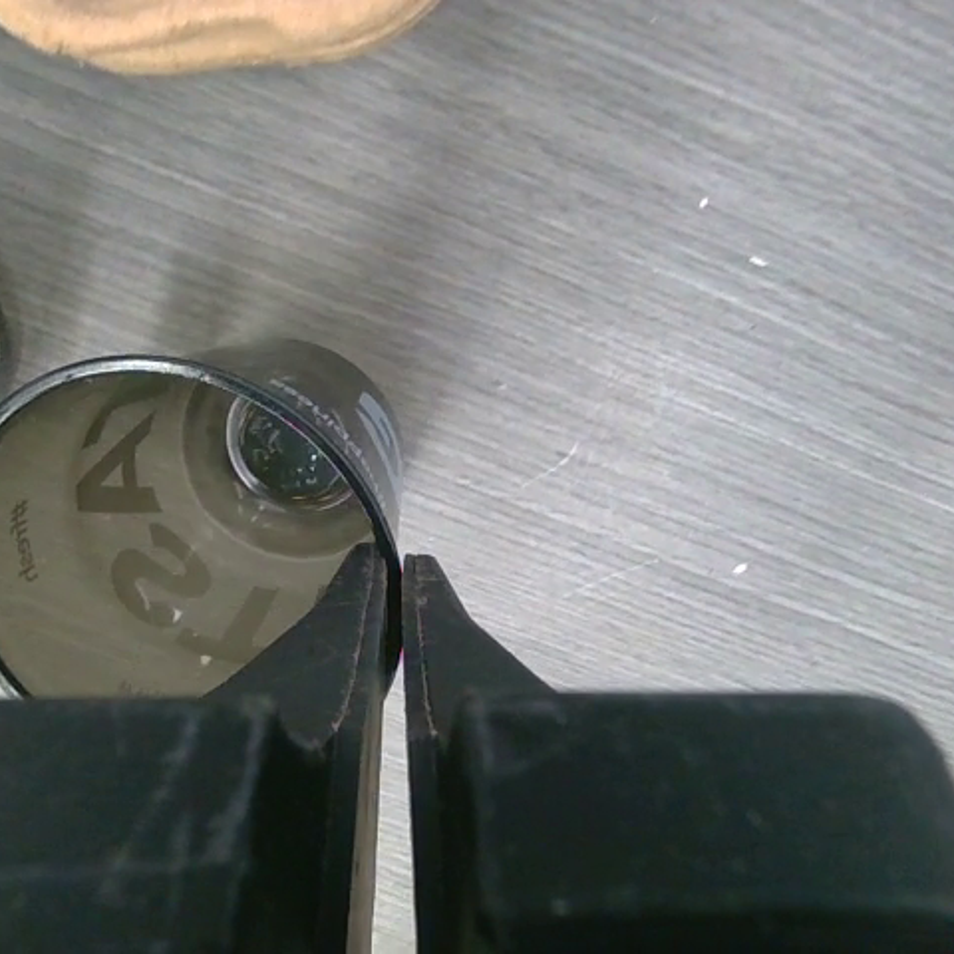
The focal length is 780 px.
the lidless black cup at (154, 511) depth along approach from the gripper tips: 40 millimeters
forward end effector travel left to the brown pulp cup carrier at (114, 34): 69 millimeters
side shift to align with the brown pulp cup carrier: left by 51 millimeters
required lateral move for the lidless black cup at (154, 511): left
